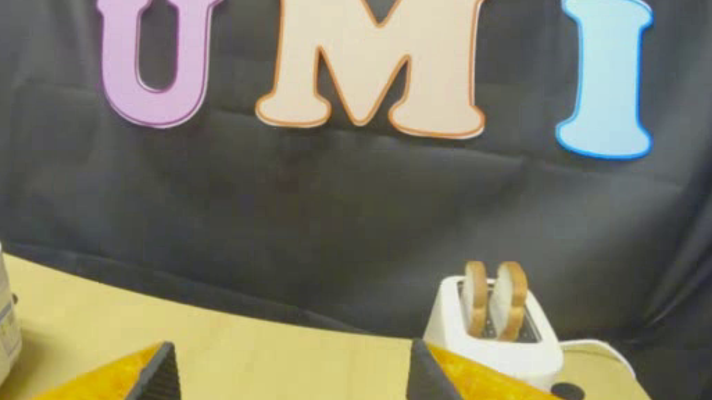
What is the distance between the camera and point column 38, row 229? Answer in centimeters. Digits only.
74.0
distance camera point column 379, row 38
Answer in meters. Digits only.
0.614
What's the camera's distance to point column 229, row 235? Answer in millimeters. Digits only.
721
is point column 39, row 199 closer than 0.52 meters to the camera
Nope.
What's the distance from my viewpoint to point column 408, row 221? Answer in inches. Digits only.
26.6
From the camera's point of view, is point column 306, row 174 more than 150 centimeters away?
Nope.
